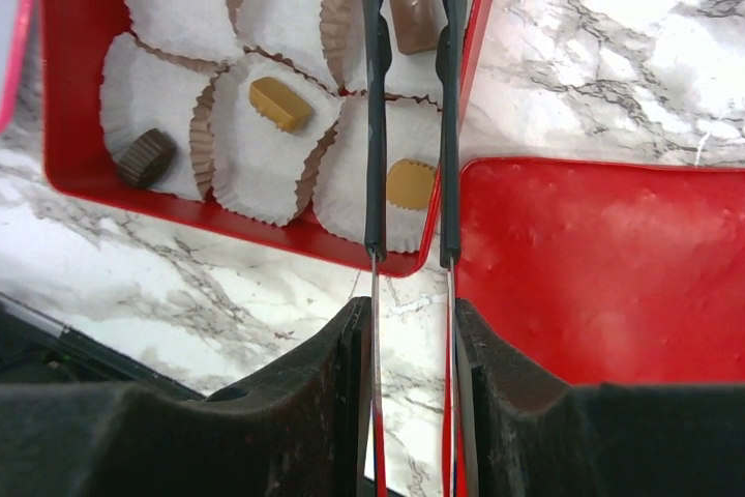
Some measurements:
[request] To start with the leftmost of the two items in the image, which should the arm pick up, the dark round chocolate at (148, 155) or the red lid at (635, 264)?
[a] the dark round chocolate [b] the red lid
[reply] a
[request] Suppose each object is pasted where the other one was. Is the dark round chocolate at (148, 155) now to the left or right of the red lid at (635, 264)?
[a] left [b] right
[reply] b
